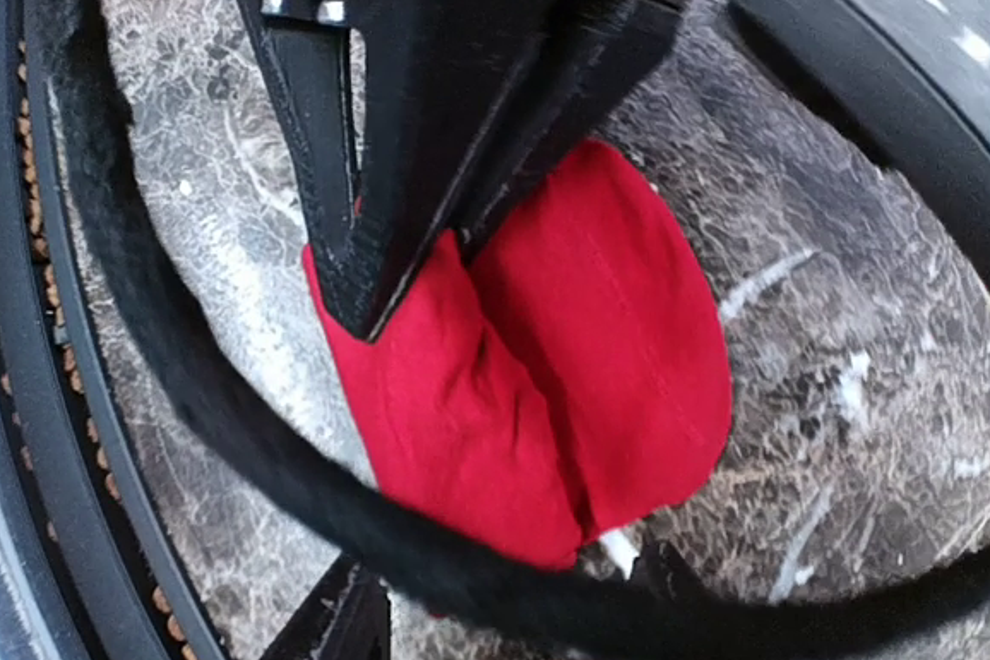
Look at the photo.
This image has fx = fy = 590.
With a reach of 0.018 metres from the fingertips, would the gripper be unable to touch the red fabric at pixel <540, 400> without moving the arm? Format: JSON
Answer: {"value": true}
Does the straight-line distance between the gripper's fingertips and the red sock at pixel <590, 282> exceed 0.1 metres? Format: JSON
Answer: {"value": false}
